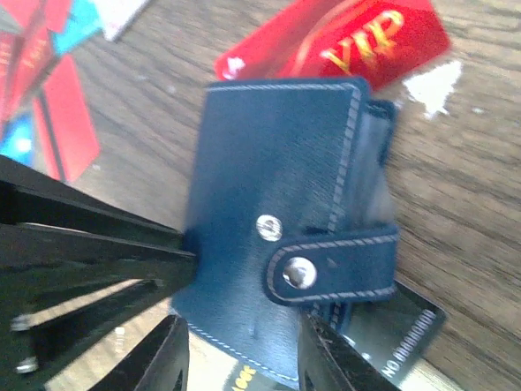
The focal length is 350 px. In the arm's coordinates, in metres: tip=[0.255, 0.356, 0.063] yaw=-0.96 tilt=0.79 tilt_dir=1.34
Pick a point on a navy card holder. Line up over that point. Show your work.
Navy card holder: at (292, 229)
Where the gripper would land: (288, 319)
Error right in the picture ≈ 0.003 m
Error up in the picture ≈ 0.031 m
Picture right, in the arm's axes = (cos(yaw), sin(yaw)) = (cos(-0.96), sin(-0.96)) = (0.574, -0.819)
Picture up, in the arm's axes = (-sin(yaw), cos(yaw)) = (0.819, 0.574)
Move = error right × picture right + error up × picture up = 0.003 × (0.574, -0.819) + 0.031 × (0.819, 0.574) = (0.027, 0.015) m
New position = tip + move = (0.255, 0.356) + (0.027, 0.015) = (0.282, 0.371) m
Distance to move = √(0.027² + 0.015²) = 0.031 m
Lined up before the move (within 0.02 m)? 0.031 ≥ 0.02, so no
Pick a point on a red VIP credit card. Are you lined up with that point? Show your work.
Red VIP credit card: at (376, 40)
Where the gripper would land: (288, 319)
Error right in the picture ≈ 0.030 m
Error up in the picture ≈ 0.100 m
Picture right, in the arm's axes = (cos(yaw), sin(yaw)) = (cos(-0.96), sin(-0.96)) = (0.574, -0.819)
Picture up, in the arm's axes = (-sin(yaw), cos(yaw)) = (0.819, 0.574)
Move = error right × picture right + error up × picture up = 0.030 × (0.574, -0.819) + 0.100 × (0.819, 0.574) = (0.099, 0.033) m
New position = tip + move = (0.255, 0.356) + (0.099, 0.033) = (0.354, 0.389) m
Distance to move = √(0.099² + 0.033²) = 0.104 m
Lined up (within 0.02 m)? 0.104 ≥ 0.02, so no
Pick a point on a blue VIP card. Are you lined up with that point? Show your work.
Blue VIP card: at (84, 22)
Where the gripper would land: (288, 319)
Error right in the picture ≈ -0.152 m
Error up in the picture ≈ 0.177 m
Picture right, in the arm's axes = (cos(yaw), sin(yaw)) = (cos(-0.96), sin(-0.96)) = (0.574, -0.819)
Picture up, in the arm's axes = (-sin(yaw), cos(yaw)) = (0.819, 0.574)
Move = error right × picture right + error up × picture up = -0.152 × (0.574, -0.819) + 0.177 × (0.819, 0.574) = (0.058, 0.226) m
New position = tip + move = (0.255, 0.356) + (0.058, 0.226) = (0.313, 0.582) m
Distance to move = √(0.058² + 0.226²) = 0.233 m
Lined up (within 0.02 m)? 0.233 ≥ 0.02, so no
